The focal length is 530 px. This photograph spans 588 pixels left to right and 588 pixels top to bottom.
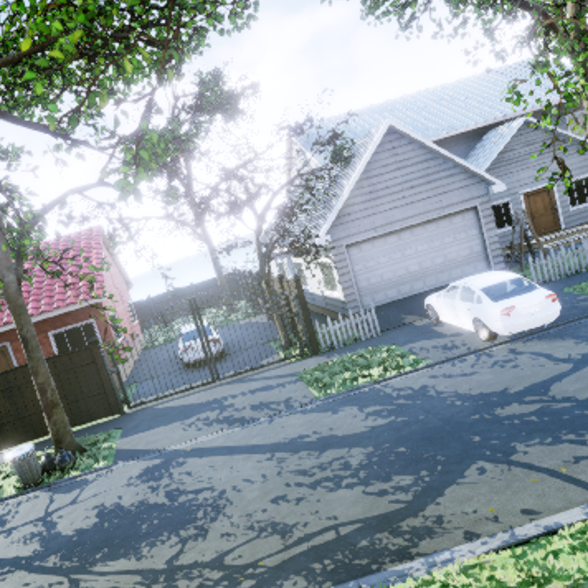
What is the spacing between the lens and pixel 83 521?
9.54 metres

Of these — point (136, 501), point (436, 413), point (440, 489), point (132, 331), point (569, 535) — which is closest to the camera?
point (569, 535)

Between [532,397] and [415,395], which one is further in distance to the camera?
[415,395]

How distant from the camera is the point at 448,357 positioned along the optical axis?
13.9m

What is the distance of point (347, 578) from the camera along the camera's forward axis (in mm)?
6361

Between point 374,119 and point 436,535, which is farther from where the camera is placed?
point 374,119

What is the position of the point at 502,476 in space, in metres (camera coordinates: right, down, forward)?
(2.91, 2.63, 7.84)

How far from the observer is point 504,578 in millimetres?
5801

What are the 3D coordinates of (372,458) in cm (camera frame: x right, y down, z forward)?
(131, 290, 934)

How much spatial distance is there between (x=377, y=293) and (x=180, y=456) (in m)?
10.5

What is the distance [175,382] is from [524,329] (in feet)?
36.6

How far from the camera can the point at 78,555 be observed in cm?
826

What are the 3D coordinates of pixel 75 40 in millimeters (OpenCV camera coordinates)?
(-2079, -2369, 4874)

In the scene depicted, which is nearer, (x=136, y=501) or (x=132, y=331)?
(x=136, y=501)

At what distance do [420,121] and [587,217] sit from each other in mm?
9249

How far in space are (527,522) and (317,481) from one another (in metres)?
3.32

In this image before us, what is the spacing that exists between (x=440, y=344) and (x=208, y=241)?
20.8m

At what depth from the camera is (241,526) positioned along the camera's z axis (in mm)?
8062

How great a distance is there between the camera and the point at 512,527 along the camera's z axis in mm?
6693

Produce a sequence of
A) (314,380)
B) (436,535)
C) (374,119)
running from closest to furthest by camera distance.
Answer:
1. (436,535)
2. (314,380)
3. (374,119)

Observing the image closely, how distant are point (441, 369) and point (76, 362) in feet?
35.1

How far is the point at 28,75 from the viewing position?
458cm

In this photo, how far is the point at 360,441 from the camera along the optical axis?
10.1m
